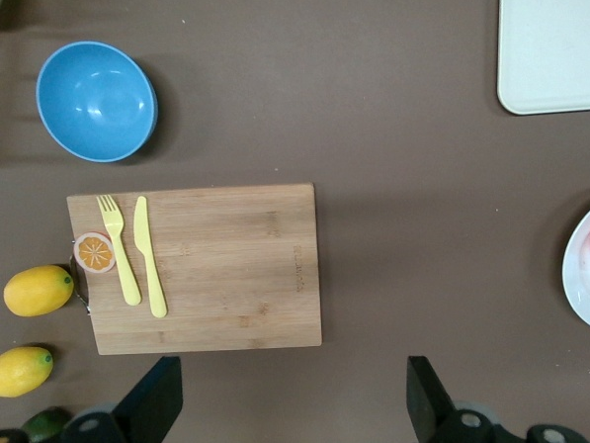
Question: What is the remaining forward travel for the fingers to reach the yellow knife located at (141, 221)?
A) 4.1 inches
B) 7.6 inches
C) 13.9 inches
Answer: C) 13.9 inches

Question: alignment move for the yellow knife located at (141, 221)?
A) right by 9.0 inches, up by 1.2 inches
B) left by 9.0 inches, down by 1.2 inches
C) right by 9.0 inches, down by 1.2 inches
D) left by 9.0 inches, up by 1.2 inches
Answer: D) left by 9.0 inches, up by 1.2 inches

